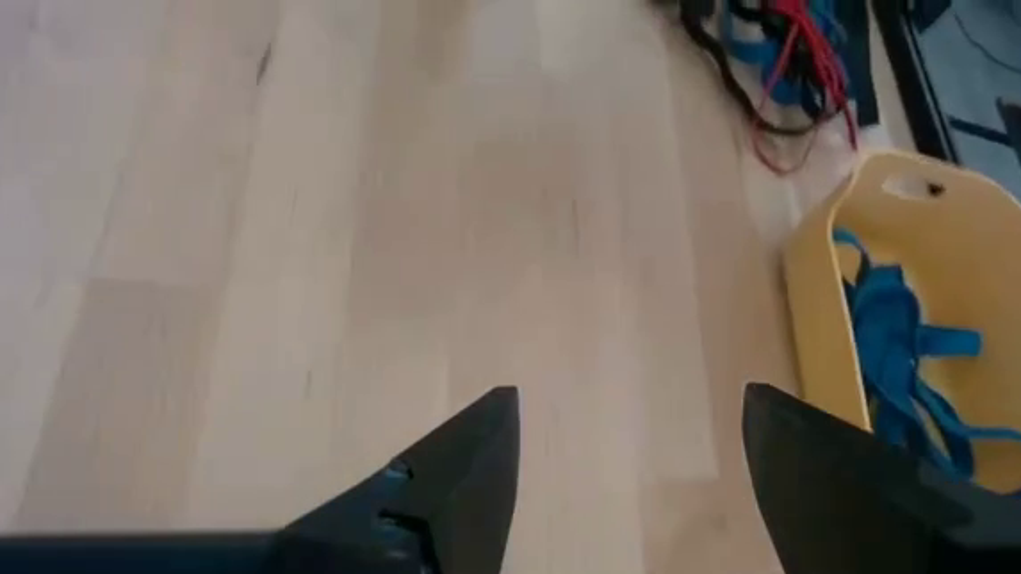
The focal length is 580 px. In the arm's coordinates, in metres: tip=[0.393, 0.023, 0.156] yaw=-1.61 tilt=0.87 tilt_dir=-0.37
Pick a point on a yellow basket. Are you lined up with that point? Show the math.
Yellow basket: at (936, 221)
Going straight down, the gripper lands at: (458, 513)
Offset right in the image ≈ 0.282 m
Offset up in the image ≈ 0.185 m
Image right, in the arm's axes = (cos(yaw), sin(yaw)) = (cos(-1.61), sin(-1.61)) = (-0.039, -0.999)
Image up, in the arm's axes = (-sin(yaw), cos(yaw)) = (0.999, -0.039)
Move = offset right × image right + offset up × image up = 0.282 × (-0.039, -0.999) + 0.185 × (0.999, -0.039) = (0.174, -0.289) m
Goal = tip + move = (0.393, 0.023) + (0.174, -0.289) = (0.567, -0.266) m
Distance to move = √(0.174² + (-0.289)²) = 0.337 m
Lined up (within 0.02 m)? 0.337 ≥ 0.02, so no
